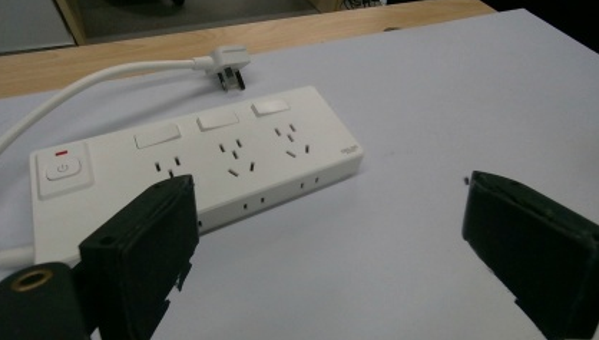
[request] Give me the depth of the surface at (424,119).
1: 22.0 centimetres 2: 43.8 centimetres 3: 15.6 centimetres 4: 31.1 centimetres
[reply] 4
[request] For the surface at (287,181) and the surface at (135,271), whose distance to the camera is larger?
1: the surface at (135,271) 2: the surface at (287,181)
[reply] 2
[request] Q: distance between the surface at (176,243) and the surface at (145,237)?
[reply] 1.4 centimetres
